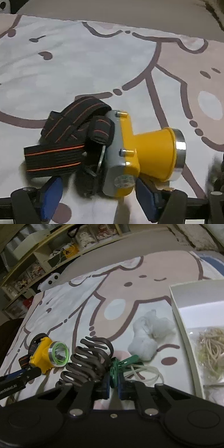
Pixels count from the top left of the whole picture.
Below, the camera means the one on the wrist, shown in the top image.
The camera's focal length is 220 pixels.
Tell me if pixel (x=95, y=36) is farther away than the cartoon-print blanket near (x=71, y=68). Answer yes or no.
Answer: yes
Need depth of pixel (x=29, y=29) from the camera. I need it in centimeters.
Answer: 38.6 centimeters from the camera.
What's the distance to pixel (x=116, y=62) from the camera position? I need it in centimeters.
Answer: It's about 34.7 centimeters away.
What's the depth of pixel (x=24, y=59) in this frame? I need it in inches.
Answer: Its depth is about 12.3 inches.
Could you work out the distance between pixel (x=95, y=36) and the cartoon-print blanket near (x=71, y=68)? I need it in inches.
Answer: Roughly 5.0 inches in a straight line.
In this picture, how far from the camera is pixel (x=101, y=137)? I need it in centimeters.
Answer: 16.3 centimeters or so.
